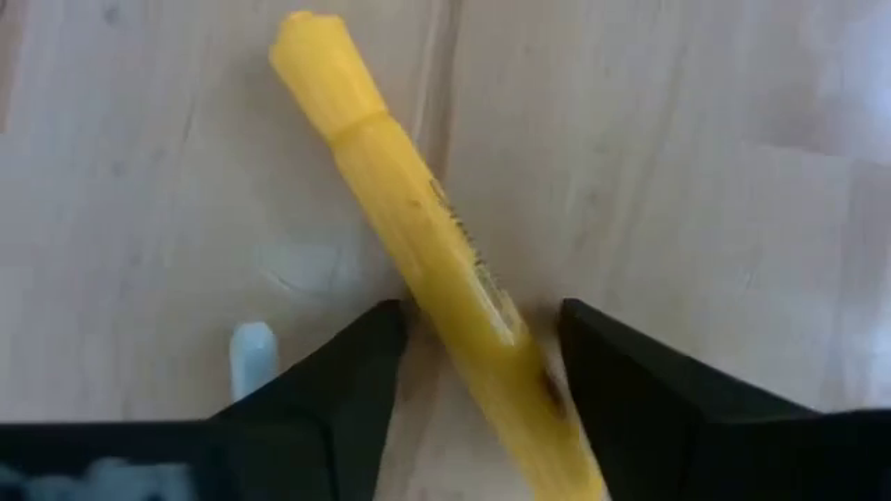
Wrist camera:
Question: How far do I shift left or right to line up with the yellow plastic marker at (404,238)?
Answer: 0.7in to the left or so.

